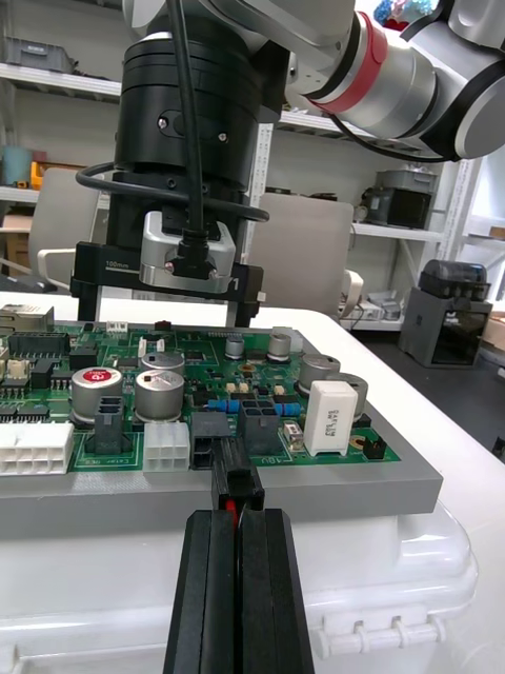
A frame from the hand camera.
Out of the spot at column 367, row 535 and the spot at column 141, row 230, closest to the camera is the spot at column 367, row 535.
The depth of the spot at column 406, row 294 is 332.2 centimetres.
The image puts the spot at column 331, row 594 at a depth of 14.7 centimetres.
